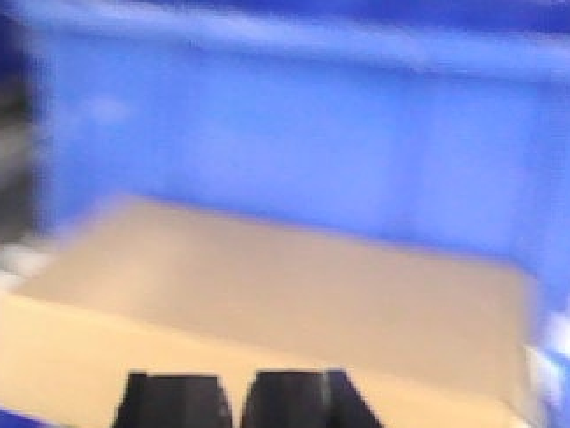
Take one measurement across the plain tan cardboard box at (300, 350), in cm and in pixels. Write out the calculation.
Real size ≈ 20.8 cm
Endpoints: (21, 287), (521, 400)
Apparent size = √((521 − 21)² + (400 − 287)²) = 513 px
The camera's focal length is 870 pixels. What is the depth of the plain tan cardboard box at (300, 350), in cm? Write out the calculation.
Distance = focal length × real size / apparent size = 870 × 20.8 / 513 = 35.3 cm
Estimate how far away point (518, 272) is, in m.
0.450
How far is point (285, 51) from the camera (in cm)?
45.8
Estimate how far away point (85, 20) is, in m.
0.496
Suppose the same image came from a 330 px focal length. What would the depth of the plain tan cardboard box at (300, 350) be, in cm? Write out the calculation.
Distance = focal length × real size / apparent size = 330 × 20.8 / 513 = 13.4 cm
